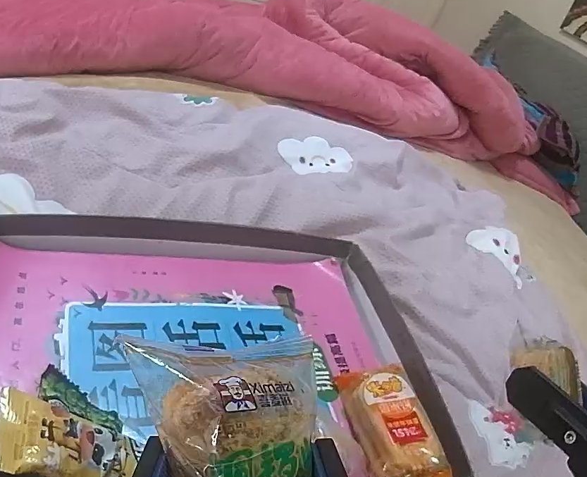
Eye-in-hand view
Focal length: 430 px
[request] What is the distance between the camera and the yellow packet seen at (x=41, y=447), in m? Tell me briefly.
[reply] Somewhere near 0.132 metres.
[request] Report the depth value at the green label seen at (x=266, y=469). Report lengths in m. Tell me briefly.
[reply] About 0.092 metres from the camera.
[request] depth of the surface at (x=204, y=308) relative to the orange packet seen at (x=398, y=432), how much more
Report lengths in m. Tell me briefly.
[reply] It's 0.055 metres farther away.
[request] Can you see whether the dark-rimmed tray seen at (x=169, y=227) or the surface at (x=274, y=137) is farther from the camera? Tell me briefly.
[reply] The more distant is the surface at (x=274, y=137).
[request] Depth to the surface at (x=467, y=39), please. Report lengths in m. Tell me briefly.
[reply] I'd say 2.350 metres.
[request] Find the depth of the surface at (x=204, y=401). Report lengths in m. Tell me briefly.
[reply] The camera is 0.095 metres from the surface at (x=204, y=401).
